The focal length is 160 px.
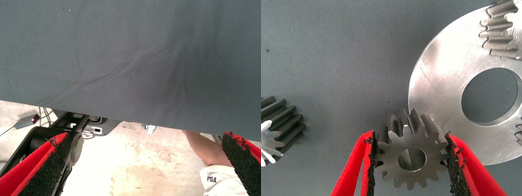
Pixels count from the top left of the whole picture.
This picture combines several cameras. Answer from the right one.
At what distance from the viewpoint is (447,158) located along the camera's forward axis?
8.5 centimetres

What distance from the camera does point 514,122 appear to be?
13.7cm

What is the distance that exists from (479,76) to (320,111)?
13.8 centimetres

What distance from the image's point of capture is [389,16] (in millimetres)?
115

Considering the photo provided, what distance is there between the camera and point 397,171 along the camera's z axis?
0.09 metres

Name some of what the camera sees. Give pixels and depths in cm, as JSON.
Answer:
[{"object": "small pale-silver short-toothed gear", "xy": [411, 155], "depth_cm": 9.4}, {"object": "round steel plate", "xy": [436, 93], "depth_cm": 12.8}]

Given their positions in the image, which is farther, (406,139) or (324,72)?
(324,72)

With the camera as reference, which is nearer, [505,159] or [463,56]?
[463,56]

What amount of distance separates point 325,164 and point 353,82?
0.301 feet

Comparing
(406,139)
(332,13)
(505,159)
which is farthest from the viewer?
(505,159)

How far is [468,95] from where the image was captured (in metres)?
0.14

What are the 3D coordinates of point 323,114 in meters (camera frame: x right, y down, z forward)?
(-0.062, 0.012, 0.141)

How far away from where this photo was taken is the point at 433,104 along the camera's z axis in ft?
0.43

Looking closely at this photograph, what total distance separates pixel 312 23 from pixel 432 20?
88mm

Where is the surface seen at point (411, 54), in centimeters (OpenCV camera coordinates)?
(1.3, -3.5, 12.4)

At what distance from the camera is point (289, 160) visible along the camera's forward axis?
0.16 m

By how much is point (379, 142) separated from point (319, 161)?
0.11 meters

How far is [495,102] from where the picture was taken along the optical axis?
13.8cm
